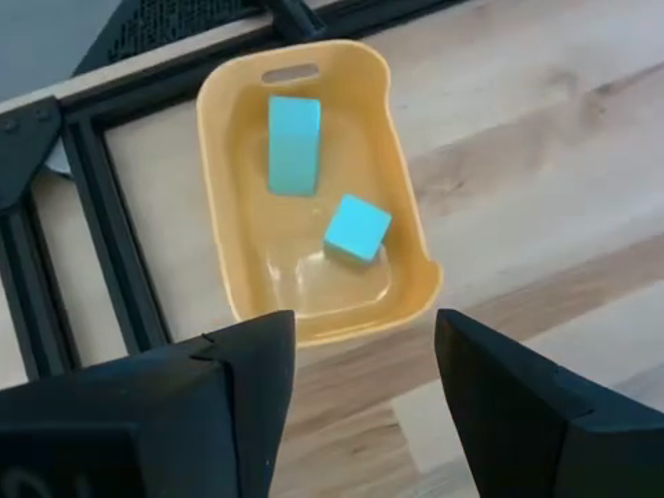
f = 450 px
(1) In the actual world, the spot at [303, 437] is how far from the spot at [49, 125]?
Solution: Straight line: 23.5 cm.
(2) Calculate the distance from the spot at [262, 237] to the spot at [466, 309].
Solution: My estimate is 13.1 cm.
(3) Tell me how far into the scene the spot at [303, 437] sits, measured from the camera.
Solution: About 25.0 cm from the camera.
(4) Kindly provide the distance between the spot at [620, 407] and the spot at [51, 280].
Solution: It comes to 28.7 cm.
(5) Is it the spot at [51, 280] or the spot at [491, 372] that's farther from the camera?
Solution: My answer is the spot at [51, 280].
